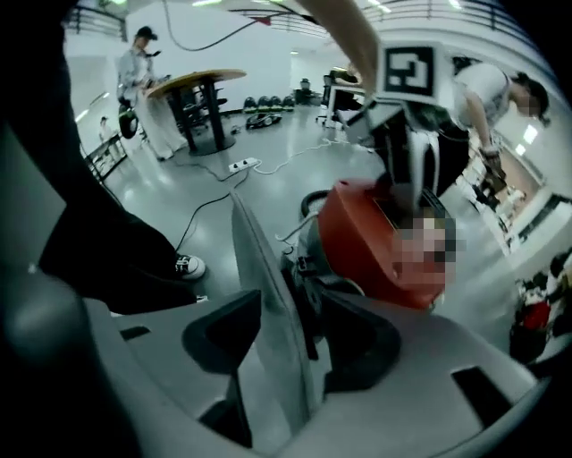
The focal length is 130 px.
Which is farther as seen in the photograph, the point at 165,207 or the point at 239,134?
the point at 239,134

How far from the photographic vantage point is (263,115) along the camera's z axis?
186.7 centimetres

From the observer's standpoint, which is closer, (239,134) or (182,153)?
(182,153)

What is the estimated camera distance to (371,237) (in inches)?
4.69

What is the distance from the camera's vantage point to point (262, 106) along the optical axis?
287.9 cm

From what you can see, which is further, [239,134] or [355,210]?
[239,134]

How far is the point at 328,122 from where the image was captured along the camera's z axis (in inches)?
81.15

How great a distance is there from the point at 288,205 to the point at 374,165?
46.21 inches

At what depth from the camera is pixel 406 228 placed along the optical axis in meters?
0.135

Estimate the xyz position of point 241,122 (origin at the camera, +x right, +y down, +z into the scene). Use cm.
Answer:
(-88.0, -203.3, 221.9)

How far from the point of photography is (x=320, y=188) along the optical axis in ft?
2.975

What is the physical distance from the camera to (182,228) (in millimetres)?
665

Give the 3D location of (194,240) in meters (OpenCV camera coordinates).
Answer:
(-0.481, 0.079, 0.626)

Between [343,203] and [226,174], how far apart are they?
1.063 meters

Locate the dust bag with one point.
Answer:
(266, 295)

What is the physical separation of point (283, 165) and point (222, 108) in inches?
141.53

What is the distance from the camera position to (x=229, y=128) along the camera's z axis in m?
1.924

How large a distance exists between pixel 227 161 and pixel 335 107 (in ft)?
7.137
